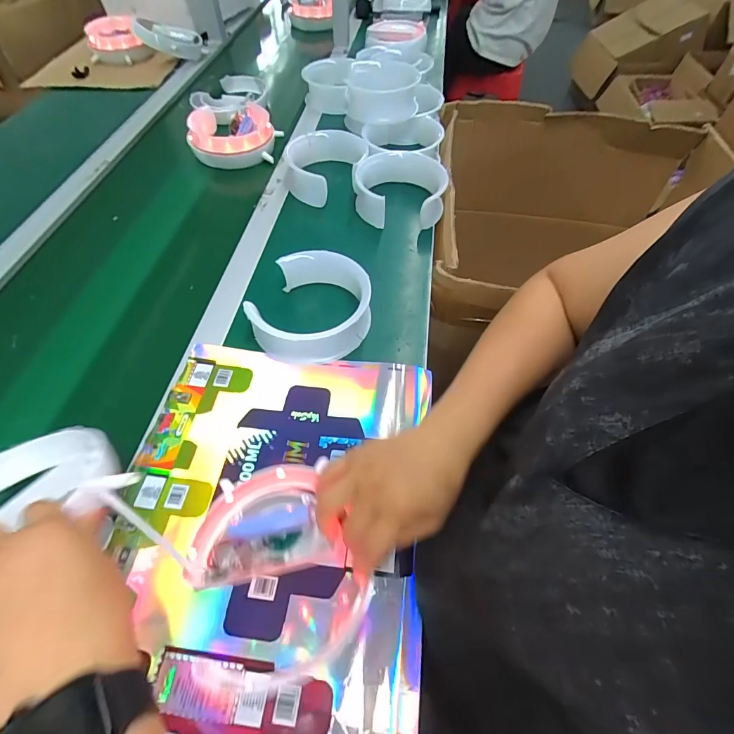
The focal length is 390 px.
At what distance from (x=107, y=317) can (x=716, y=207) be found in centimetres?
76.9

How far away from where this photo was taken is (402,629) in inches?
12.39

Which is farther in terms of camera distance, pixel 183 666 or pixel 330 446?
pixel 330 446

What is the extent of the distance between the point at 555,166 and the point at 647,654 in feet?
3.018

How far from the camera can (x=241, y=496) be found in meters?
0.352

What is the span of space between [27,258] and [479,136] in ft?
2.694

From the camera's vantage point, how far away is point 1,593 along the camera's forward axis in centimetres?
19.1

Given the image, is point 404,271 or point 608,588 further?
point 404,271

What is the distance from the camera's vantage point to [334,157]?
709 millimetres

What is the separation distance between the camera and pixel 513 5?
4.154ft

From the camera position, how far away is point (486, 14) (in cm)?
126.6

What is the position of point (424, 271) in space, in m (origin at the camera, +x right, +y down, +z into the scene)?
(0.081, -0.134, 0.554)

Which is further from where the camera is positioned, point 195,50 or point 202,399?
point 195,50

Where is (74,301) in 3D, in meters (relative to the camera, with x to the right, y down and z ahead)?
(-0.461, -0.103, 0.619)

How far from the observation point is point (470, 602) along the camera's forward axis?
23.1 cm

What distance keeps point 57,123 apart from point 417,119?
2.420 ft

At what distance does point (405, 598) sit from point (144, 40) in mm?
1317

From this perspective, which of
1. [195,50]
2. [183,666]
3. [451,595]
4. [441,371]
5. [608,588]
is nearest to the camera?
[608,588]

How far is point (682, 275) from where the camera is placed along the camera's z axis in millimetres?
233

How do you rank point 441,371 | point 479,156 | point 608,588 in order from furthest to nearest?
point 479,156, point 441,371, point 608,588

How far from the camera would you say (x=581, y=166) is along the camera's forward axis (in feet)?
2.746

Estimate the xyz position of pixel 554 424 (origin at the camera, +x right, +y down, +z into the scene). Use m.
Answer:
(0.114, 0.035, 0.239)

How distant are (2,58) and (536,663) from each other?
7.641ft
